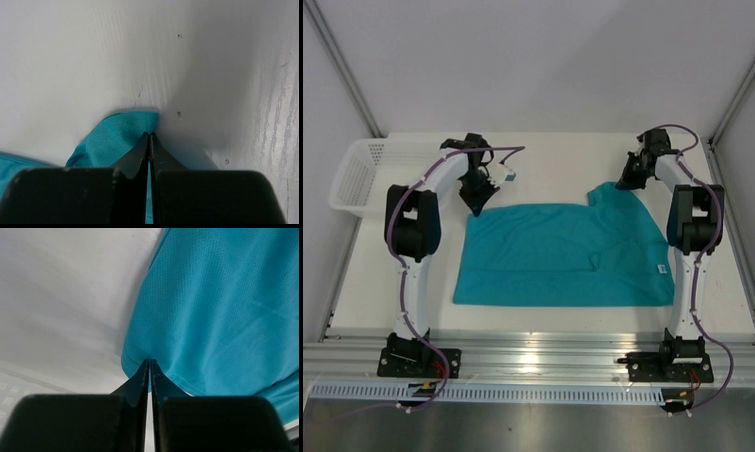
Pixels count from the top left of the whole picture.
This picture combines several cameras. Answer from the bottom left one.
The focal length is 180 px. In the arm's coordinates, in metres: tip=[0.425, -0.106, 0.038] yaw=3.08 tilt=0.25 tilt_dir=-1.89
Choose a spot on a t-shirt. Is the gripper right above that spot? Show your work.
T-shirt: at (219, 312)
Spot straight below the gripper: (148, 356)
Offset right in the picture ~ 0.057 m
Offset up in the picture ~ 0.036 m
Picture right, in the arm's axes = (cos(yaw), sin(yaw)) = (cos(3.08), sin(3.08)) = (-0.998, 0.062)
Picture up, in the arm's axes = (-sin(yaw), cos(yaw)) = (-0.062, -0.998)
Move = offset right * picture right + offset up * picture up = 0.057 * (-0.998, 0.062) + 0.036 * (-0.062, -0.998) = (-0.059, -0.032) m
New position = tip + move = (0.425, -0.106) + (-0.059, -0.032) = (0.366, -0.138) m
Length of the move = sqrt((-0.059)**2 + (-0.032)**2) = 0.067 m
Lined up (within 0.02 m)? 0.067 >= 0.02, so no
